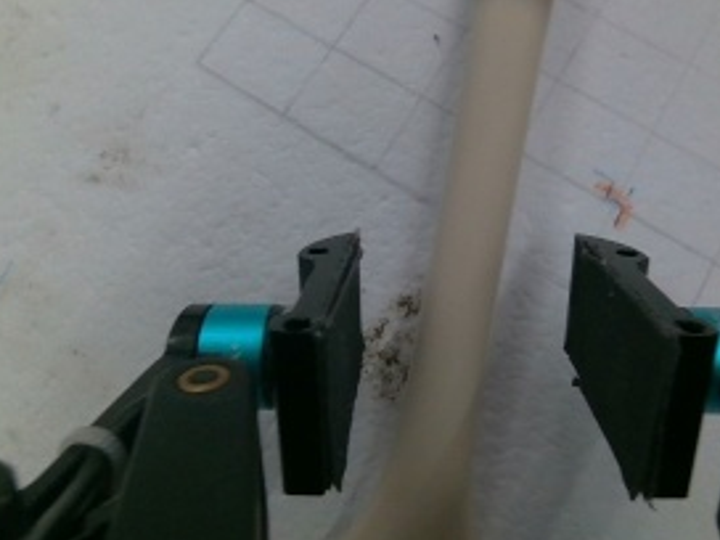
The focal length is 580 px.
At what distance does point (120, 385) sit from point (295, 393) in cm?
6.2

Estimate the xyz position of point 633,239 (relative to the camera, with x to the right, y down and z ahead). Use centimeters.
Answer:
(5.8, -0.6, 11.7)

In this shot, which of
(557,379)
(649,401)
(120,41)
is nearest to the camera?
(649,401)

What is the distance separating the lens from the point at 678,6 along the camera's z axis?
12.6cm

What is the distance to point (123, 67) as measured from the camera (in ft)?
0.439

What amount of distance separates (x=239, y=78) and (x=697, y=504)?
0.427 feet

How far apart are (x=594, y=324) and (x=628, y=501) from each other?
0.151ft

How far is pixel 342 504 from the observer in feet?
0.367

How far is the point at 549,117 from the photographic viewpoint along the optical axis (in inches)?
4.85

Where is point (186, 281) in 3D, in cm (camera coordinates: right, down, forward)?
(-3.6, 0.2, 12.3)

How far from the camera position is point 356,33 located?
0.430 ft

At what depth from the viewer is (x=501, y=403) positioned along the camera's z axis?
113 millimetres

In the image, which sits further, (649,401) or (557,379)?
(557,379)

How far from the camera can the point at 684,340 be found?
0.064 meters

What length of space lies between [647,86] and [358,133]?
66 mm

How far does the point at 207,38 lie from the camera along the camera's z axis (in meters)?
0.134

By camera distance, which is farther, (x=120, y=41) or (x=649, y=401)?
(x=120, y=41)

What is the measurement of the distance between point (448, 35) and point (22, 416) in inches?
4.74

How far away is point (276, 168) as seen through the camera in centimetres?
12.6

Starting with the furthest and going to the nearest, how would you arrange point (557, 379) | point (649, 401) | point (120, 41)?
1. point (120, 41)
2. point (557, 379)
3. point (649, 401)

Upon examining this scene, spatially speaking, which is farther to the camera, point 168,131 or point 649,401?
point 168,131

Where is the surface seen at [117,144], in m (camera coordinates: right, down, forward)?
(-0.053, -0.028, 0.130)

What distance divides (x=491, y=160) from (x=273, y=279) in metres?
0.053
